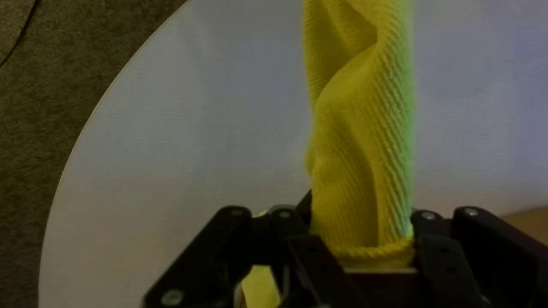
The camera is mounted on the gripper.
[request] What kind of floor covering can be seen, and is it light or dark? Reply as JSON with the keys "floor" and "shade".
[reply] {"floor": "carpet", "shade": "dark"}
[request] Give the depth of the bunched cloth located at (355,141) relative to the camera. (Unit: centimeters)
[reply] 12.1 cm.
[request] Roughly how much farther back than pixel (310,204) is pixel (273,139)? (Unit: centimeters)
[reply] 27.0 cm.
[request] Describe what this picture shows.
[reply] A black gripper is holding a bunched, ribbed yellow cloth above a pale table with a curved edge.
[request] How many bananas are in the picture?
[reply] There are no bananas in the picture.
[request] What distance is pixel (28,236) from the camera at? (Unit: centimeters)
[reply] 138.4 cm.
